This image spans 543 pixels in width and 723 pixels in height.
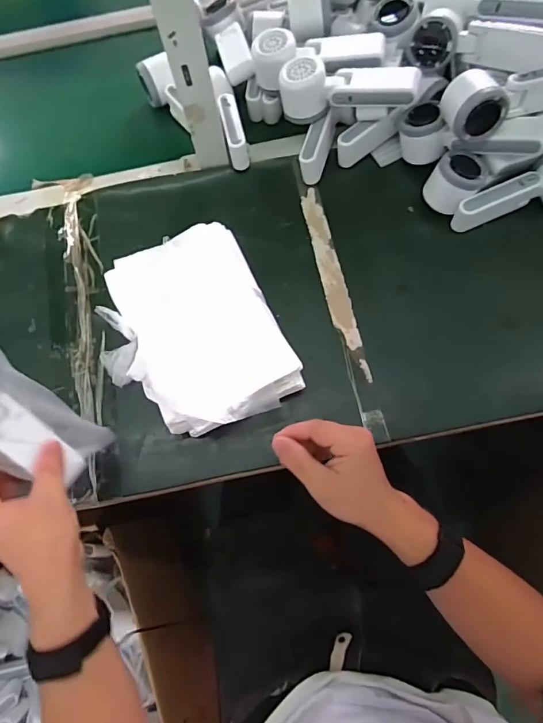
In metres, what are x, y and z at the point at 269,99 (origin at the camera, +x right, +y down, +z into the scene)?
(-0.003, -0.358, 0.587)

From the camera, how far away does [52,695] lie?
33.7 cm

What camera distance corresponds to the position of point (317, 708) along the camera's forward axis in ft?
1.510

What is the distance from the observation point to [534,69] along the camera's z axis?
46.8cm

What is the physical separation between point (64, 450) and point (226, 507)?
0.385 meters

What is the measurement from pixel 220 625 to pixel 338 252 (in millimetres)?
598

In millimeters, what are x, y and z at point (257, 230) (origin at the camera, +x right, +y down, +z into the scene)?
(-18, -170, 556)

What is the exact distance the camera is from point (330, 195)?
57.1 cm

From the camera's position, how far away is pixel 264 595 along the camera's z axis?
677 millimetres

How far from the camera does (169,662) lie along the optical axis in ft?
2.227

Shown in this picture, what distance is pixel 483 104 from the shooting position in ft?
1.497

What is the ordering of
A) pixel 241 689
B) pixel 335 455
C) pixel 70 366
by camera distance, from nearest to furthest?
pixel 335 455
pixel 70 366
pixel 241 689

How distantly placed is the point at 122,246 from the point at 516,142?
0.477 metres

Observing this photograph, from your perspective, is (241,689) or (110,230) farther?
(241,689)

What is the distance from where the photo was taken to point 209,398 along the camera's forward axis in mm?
449

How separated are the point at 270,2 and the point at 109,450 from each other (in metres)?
0.689

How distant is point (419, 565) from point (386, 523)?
0.049 meters

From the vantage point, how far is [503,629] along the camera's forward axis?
372 millimetres

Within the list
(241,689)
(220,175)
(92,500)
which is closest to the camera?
(92,500)

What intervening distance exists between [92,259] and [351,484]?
1.388 feet

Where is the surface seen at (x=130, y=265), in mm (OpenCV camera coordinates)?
(-160, -110, 488)

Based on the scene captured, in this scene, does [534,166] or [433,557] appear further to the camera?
[534,166]
